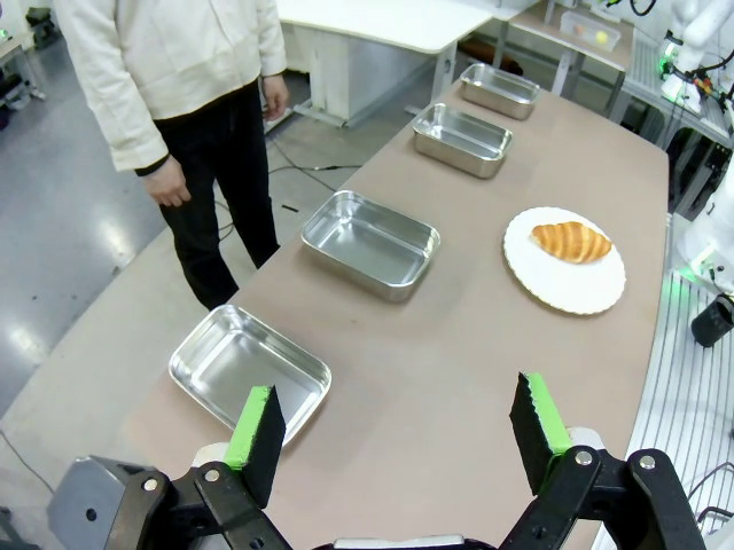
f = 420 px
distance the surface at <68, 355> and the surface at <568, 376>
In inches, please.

71.7

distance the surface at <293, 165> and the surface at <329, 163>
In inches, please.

7.7

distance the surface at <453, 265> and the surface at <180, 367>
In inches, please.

16.7

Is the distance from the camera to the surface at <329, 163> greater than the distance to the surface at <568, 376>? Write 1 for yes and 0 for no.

1

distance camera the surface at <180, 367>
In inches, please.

18.8

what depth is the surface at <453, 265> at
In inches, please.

25.2

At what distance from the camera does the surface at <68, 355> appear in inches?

56.9

